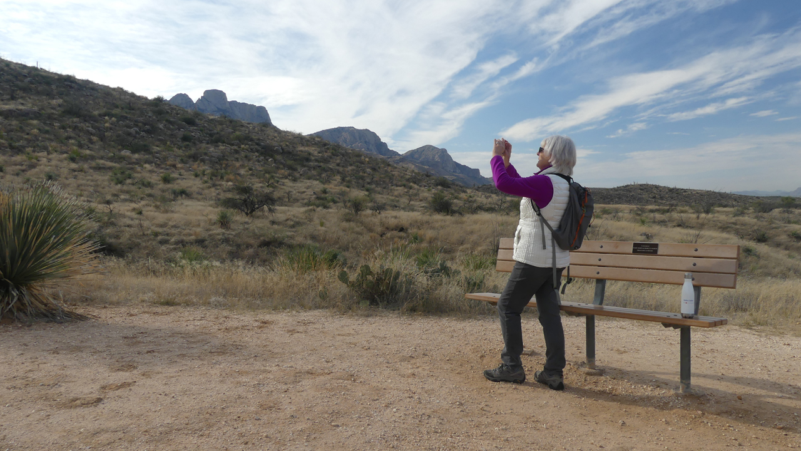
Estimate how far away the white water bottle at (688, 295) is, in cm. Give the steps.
Endpoints: (688, 272), (687, 318)
True size: about 33.5 cm
Size in pixels = sqrt((688 - 687)^2 + (318 - 272)^2) = 46 px
Focal length: about 460 px
Depth = focal length * true size / size in pixels = 460 * 33.5 / 46 = 335.0 cm
